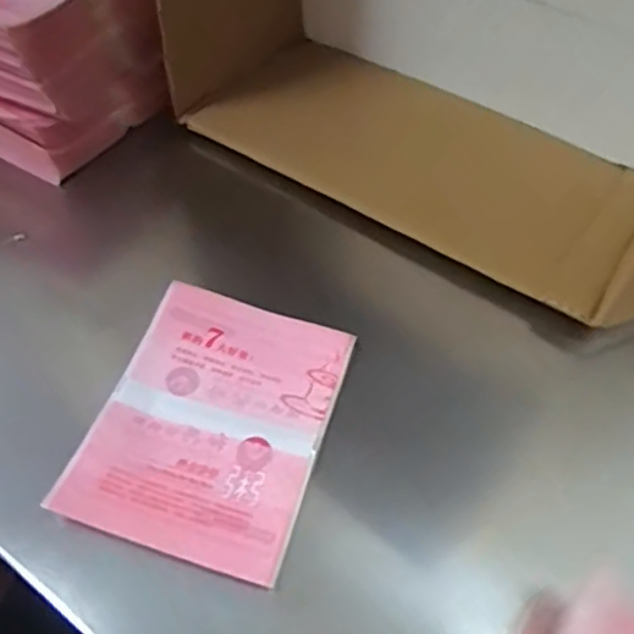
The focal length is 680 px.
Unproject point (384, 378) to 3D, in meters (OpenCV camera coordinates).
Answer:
(0.071, 0.065, 0.721)

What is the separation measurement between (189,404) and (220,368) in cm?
3.0

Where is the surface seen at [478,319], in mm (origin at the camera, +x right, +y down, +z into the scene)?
(160, 2, 676)

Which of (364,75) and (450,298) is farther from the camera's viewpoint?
(450,298)

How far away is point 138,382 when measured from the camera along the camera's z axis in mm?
405

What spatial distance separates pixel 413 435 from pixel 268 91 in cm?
38.8

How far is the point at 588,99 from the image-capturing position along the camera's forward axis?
74.6 cm

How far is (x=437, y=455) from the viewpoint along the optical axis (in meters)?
0.756

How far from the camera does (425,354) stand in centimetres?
70.5

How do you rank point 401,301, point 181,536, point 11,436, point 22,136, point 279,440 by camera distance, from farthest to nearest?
point 11,436
point 401,301
point 22,136
point 279,440
point 181,536

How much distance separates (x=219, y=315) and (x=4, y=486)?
2.763 feet

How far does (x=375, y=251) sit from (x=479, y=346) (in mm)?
156

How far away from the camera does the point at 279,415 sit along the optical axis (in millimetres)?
400

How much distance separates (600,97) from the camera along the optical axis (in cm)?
74.6

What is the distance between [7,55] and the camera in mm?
447

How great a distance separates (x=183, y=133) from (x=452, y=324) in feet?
1.052

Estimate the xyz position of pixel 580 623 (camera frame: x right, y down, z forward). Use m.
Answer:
(0.114, 0.132, 0.296)

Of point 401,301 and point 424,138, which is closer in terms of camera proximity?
point 424,138

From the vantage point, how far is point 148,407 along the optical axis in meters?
0.399

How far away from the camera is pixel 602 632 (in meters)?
0.294

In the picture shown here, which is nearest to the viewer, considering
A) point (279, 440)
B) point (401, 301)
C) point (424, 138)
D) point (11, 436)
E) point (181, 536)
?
point (181, 536)

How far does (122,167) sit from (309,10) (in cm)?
23.8

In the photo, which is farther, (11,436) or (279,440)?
(11,436)
